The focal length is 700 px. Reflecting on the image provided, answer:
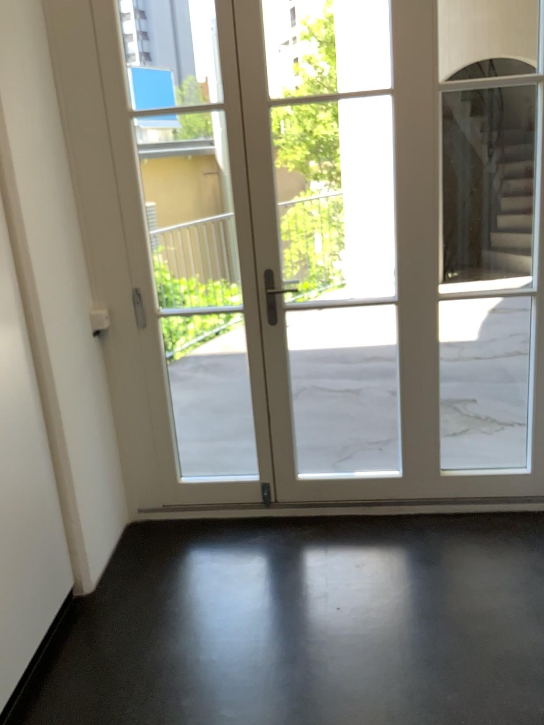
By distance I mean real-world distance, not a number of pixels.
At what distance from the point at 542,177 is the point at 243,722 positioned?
2.12 meters

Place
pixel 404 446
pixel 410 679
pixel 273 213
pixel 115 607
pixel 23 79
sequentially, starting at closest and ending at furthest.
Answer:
pixel 410 679 < pixel 23 79 < pixel 115 607 < pixel 273 213 < pixel 404 446

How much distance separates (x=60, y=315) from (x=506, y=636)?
1869 millimetres

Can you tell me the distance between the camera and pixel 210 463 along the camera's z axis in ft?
10.4

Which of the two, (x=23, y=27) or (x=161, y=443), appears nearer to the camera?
(x=23, y=27)

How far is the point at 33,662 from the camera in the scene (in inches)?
88.5

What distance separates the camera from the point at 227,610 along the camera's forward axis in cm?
252

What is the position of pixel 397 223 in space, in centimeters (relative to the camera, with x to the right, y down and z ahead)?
(49, -54, 273)

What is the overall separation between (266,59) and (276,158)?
13.9 inches

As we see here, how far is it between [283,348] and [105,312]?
0.75 meters

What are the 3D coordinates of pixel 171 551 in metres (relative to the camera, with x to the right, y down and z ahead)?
(-0.42, 0.79, 2.93)

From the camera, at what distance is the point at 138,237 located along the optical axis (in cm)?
286

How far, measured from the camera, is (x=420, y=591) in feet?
8.35

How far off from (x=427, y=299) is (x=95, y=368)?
54.5 inches

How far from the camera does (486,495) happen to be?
303cm

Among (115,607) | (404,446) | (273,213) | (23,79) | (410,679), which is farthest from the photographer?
(404,446)

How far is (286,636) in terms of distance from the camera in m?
2.36

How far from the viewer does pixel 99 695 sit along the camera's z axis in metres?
2.15

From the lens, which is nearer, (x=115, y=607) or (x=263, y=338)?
(x=115, y=607)

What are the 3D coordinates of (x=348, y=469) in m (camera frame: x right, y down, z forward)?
(0.36, 0.51, 3.35)

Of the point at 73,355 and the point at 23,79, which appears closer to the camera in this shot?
the point at 23,79

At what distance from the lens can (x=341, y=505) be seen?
311cm

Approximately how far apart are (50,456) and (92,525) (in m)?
0.42
